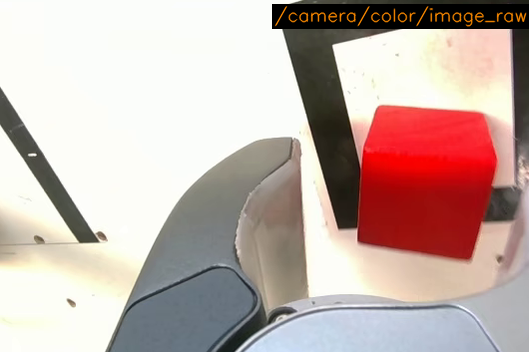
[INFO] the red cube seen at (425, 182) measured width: 1.6 inches
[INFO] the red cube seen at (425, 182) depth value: 4.8 inches
